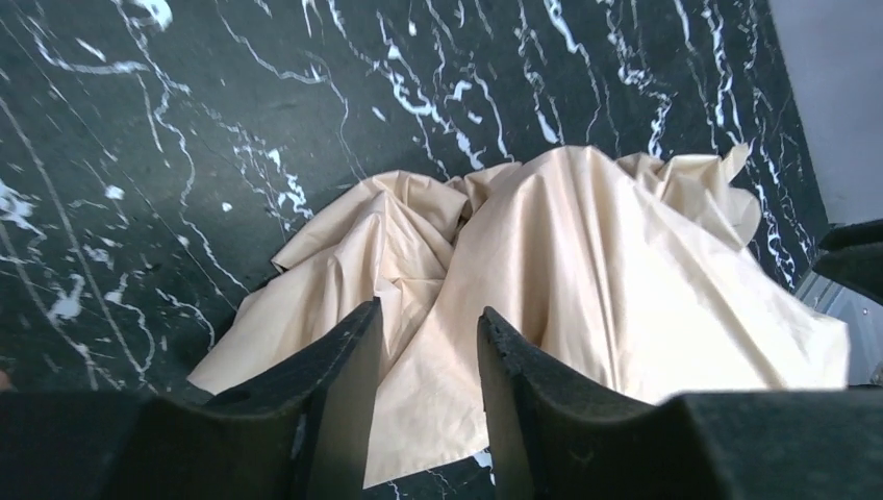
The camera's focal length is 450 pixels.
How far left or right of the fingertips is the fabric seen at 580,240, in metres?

right: 0.072

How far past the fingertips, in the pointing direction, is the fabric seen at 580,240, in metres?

0.059

